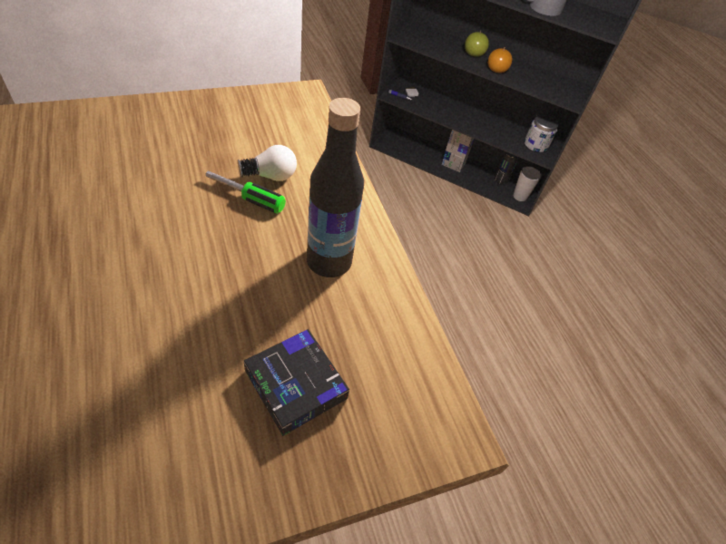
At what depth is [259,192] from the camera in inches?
27.57

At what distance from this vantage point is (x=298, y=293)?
636 millimetres

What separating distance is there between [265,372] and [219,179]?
312 mm

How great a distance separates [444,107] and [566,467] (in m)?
1.206

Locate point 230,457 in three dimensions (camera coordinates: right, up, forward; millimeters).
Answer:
(-130, -182, 506)

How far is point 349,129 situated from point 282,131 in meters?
0.361

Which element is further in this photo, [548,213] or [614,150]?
[614,150]

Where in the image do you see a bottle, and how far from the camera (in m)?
(336, 194), 0.546 m

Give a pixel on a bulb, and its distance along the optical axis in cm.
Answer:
[269,164], 71.9 cm

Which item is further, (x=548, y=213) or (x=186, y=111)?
(x=548, y=213)

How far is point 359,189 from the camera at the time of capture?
55.8 cm

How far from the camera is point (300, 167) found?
0.780 metres

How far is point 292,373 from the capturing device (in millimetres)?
541

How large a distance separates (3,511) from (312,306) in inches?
13.88

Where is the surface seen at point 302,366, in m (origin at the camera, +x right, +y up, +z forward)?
(-0.064, -0.101, 0.547)

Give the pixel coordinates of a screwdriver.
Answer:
(254, 193)

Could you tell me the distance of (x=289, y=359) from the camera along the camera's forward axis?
21.68 inches

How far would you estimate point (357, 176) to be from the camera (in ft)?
1.796

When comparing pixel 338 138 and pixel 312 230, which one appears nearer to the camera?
pixel 338 138

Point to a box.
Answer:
(296,381)

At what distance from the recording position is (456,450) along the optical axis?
536 mm
